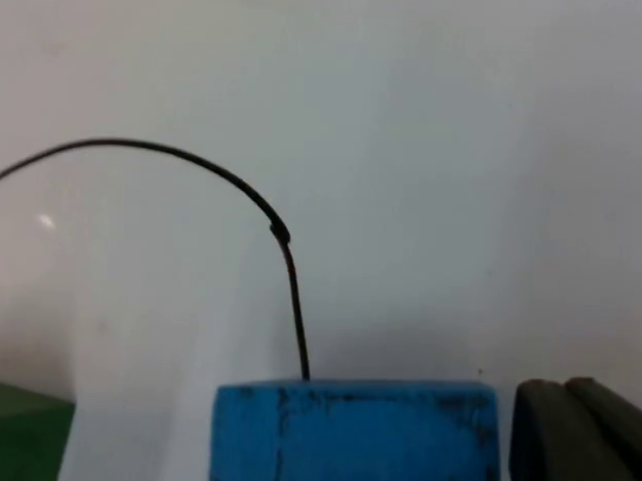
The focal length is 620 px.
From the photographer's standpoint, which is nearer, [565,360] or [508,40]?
[565,360]

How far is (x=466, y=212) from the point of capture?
161 millimetres

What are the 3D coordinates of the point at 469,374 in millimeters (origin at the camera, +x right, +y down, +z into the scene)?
(36, 33, 152)

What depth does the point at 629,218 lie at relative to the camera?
0.15 meters

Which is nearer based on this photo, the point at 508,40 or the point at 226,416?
the point at 226,416

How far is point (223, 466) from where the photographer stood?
0.364 feet

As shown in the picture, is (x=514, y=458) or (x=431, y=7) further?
(x=431, y=7)

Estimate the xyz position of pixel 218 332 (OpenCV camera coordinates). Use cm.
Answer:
(-2.8, 2.5, 16.8)

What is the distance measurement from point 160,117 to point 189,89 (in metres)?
0.01

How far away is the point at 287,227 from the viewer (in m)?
0.17

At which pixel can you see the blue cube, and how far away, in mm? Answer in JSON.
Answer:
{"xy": [354, 433], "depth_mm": 107}

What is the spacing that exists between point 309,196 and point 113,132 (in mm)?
65

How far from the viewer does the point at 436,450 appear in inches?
4.09

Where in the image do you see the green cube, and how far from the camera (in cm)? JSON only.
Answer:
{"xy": [29, 437], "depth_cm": 15.2}

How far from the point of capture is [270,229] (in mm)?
171

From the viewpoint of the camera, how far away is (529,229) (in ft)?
0.52

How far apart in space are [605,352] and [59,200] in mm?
155

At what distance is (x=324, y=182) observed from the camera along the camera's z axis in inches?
6.74

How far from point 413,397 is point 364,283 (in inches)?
2.26
